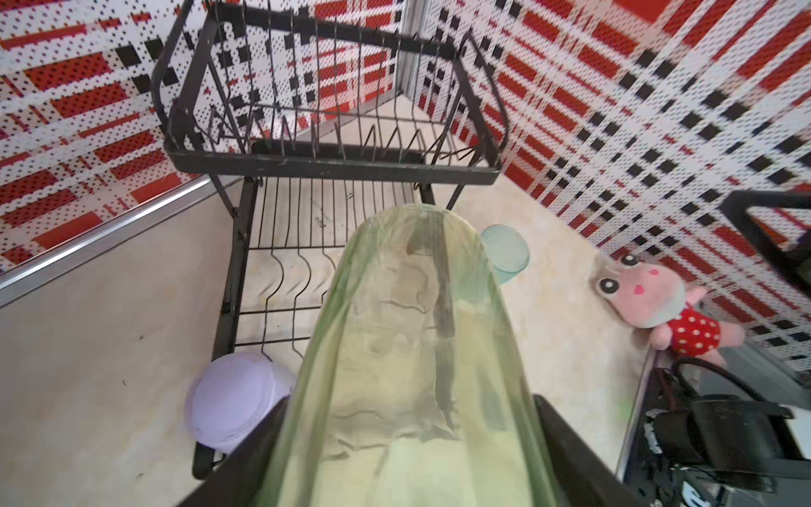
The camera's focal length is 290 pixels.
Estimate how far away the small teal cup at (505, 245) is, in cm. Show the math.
Actual size ≈ 7.6 cm
Edges: (497, 224), (516, 275)
Size in the image = √((516 − 497)² + (275 − 224)²) = 54 px
Depth = focal length × actual size / size in the image = 290 × 7.6 / 54 = 40.8 cm
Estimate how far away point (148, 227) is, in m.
0.415
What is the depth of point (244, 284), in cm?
40.4
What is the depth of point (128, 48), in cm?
33.6
